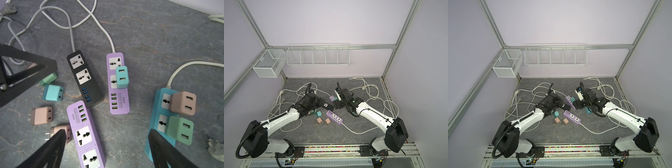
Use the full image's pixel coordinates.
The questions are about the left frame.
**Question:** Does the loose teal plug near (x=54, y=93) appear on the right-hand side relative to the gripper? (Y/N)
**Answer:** N.

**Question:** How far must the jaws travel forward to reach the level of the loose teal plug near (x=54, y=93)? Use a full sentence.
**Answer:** Only counting the approach direction, the loose teal plug near (x=54, y=93) is forward of the fingertip plane by 16.1 cm.

